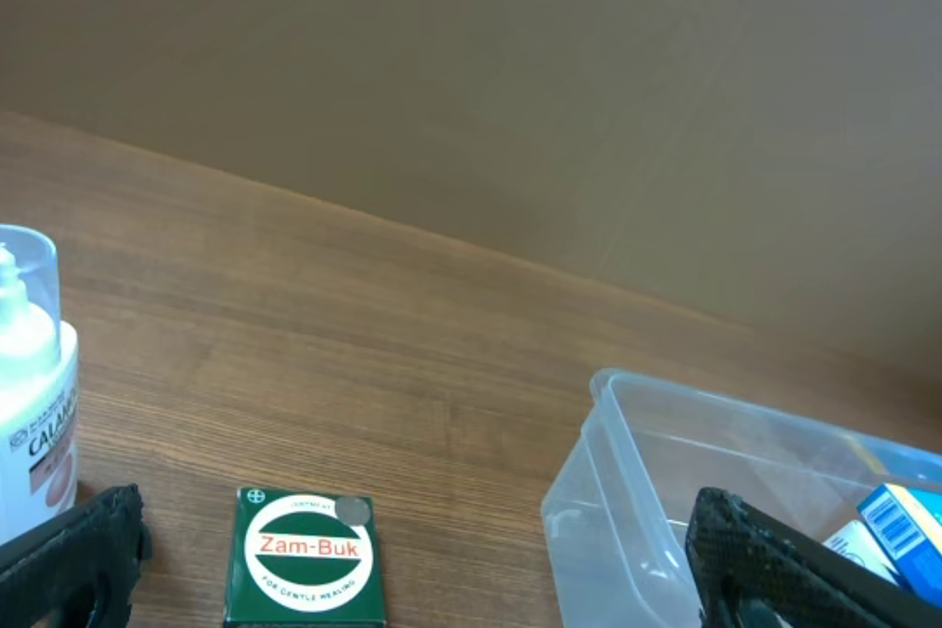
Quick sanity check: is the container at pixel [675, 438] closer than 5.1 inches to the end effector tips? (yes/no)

No

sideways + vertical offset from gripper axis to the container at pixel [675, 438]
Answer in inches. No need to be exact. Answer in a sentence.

In gripper coordinates, pointing the fingers straight at the container at pixel [675, 438] calls for a shift of 6 inches right and 5 inches down.

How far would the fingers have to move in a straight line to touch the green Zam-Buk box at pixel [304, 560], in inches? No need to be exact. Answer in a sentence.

The distance from the fingertips to the green Zam-Buk box at pixel [304, 560] is 7 inches.

